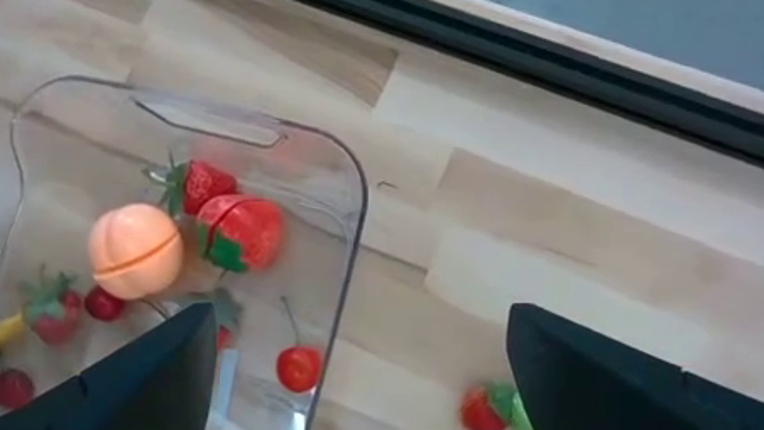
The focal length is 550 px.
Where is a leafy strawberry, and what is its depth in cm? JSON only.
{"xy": [487, 398], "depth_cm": 29.2}
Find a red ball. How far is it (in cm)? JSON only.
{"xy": [300, 361], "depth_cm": 30.6}
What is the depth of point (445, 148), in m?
0.331
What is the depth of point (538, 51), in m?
0.318
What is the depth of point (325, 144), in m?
0.341
